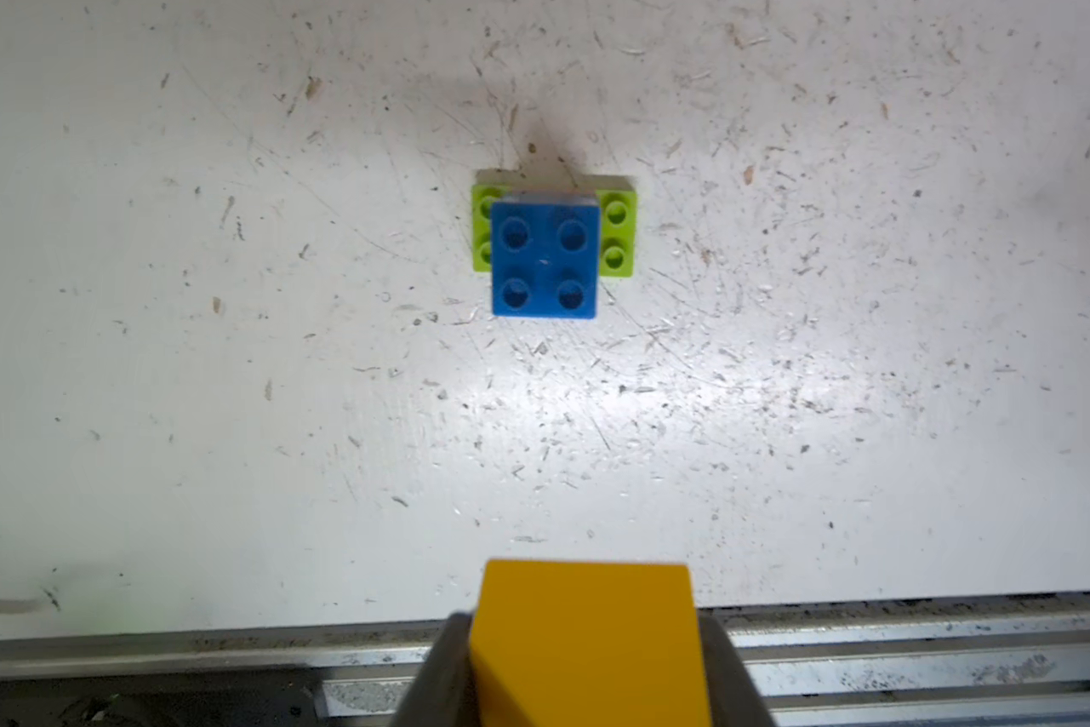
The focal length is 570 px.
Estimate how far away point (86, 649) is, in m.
0.28
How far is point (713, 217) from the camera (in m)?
0.23
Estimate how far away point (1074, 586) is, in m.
0.28
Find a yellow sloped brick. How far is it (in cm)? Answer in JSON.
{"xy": [596, 714], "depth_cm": 6.7}
